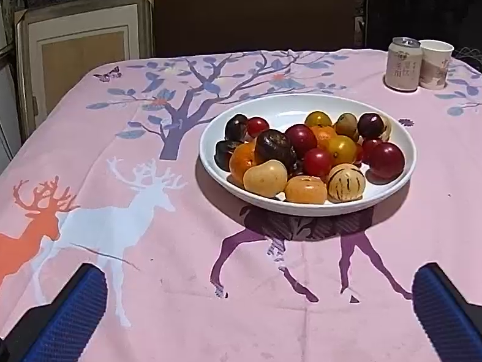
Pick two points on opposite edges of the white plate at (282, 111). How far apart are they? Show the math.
Physical size ≈ 25.1 cm
Edges: (199, 152), (415, 157)
Apparent size = sqrt((415 - 199)^2 + (157 - 152)^2) = 216 px
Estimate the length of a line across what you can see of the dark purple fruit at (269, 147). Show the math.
Physical size ≈ 4.1 cm
Edges: (255, 145), (294, 151)
Apparent size = sqrt((294 - 255)^2 + (151 - 145)^2) = 39 px
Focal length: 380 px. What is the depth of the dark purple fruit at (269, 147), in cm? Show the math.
Distance = focal length * physical size / apparent size = 380 * 4.1 / 39 = 39.9 cm
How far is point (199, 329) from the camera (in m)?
0.27
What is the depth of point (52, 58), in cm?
138.9
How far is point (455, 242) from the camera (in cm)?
33.7
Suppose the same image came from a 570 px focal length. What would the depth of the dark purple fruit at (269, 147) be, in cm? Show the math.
Distance = focal length * physical size / apparent size = 570 * 4.1 / 39 = 59.9 cm
